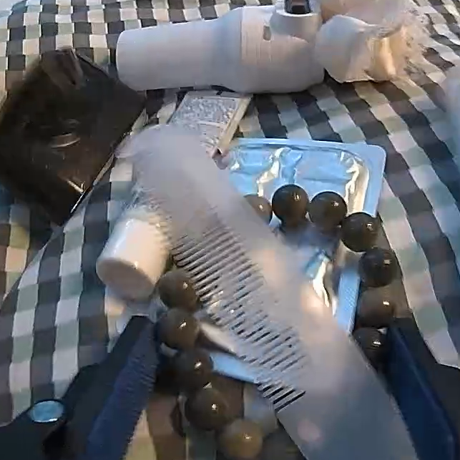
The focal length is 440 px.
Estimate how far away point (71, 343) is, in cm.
12.9
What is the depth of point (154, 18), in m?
0.24
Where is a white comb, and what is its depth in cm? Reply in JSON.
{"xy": [331, 403], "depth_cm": 11.2}
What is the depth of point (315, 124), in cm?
19.2
